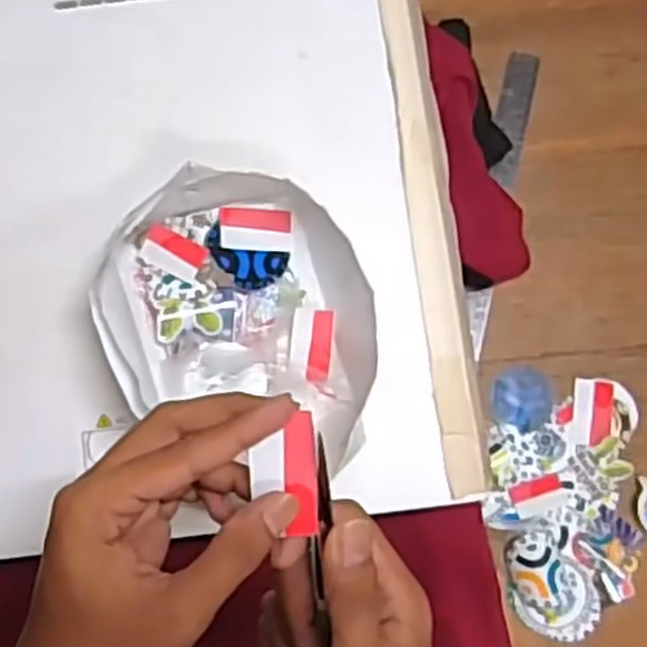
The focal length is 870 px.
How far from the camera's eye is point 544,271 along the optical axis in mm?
768

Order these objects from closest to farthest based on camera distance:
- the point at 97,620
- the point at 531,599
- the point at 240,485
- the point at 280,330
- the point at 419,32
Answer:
the point at 97,620 → the point at 240,485 → the point at 280,330 → the point at 419,32 → the point at 531,599

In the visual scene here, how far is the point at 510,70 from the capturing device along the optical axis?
80.5 cm

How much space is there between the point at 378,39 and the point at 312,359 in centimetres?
22.1

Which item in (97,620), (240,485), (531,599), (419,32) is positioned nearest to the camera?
(97,620)

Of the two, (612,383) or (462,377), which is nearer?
(462,377)

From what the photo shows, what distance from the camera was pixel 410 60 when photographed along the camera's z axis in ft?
1.99

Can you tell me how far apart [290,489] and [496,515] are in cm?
40.6

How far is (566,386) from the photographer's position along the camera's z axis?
0.76 metres

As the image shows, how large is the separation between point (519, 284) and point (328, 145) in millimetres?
255

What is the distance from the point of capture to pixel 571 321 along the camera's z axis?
2.520 ft

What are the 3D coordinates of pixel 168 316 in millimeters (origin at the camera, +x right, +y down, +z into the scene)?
(-96, -4, 529)

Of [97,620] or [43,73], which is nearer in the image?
[97,620]

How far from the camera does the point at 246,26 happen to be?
1.940 ft

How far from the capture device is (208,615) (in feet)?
1.07

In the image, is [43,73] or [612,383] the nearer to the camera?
[43,73]

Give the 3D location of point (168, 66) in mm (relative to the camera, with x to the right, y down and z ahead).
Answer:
(-104, -171, 578)

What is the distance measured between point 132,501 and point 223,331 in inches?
8.73

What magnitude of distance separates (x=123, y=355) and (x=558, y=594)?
16.52 inches

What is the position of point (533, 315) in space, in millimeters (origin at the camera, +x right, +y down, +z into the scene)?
(171, -5, 761)

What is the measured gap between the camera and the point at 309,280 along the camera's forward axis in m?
0.56

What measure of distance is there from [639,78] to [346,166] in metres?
0.37

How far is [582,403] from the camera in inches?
29.71
